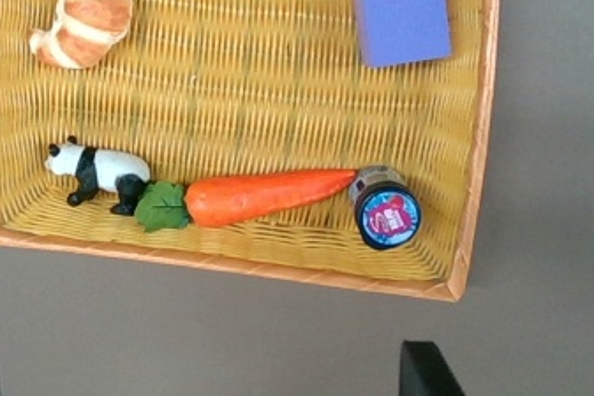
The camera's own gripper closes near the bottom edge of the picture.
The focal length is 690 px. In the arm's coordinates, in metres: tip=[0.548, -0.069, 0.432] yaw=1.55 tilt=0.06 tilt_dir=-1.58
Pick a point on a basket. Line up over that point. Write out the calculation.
Basket: at (238, 76)
Where the gripper would land: (262, 152)
Offset right in the image ~ -0.019 m
Offset up in the image ~ 0.065 m
Image right, in the arm's axes = (cos(yaw), sin(yaw)) = (cos(1.55), sin(1.55)) = (0.021, 1.000)
Image up, in the arm's axes = (-sin(yaw), cos(yaw)) = (-1.000, 0.021)
Move = offset right * image right + offset up * image up = -0.019 * (0.021, 1.000) + 0.065 * (-1.000, 0.021) = (-0.065, -0.018) m
New position = tip + move = (0.548, -0.069) + (-0.065, -0.018) = (0.483, -0.087) m
Distance to move = sqrt((-0.065)**2 + (-0.018)**2) = 0.067 m
Lined up before the move (within 0.02 m)? 0.067 >= 0.02, so no
